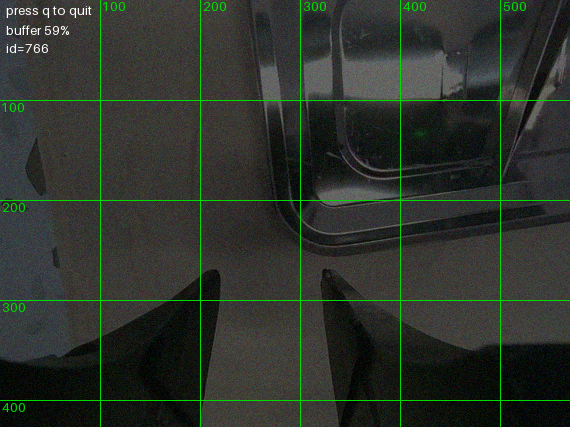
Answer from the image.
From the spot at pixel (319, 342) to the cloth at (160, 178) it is 0.131 m.
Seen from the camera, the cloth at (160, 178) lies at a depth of 0.166 m.
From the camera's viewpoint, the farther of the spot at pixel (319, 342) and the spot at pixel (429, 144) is the spot at pixel (319, 342).
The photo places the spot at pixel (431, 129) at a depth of 0.170 m.
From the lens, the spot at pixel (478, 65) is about 0.162 m away.
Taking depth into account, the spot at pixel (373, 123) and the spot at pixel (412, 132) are 0.021 m apart.
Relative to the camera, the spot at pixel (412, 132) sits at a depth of 0.170 m.
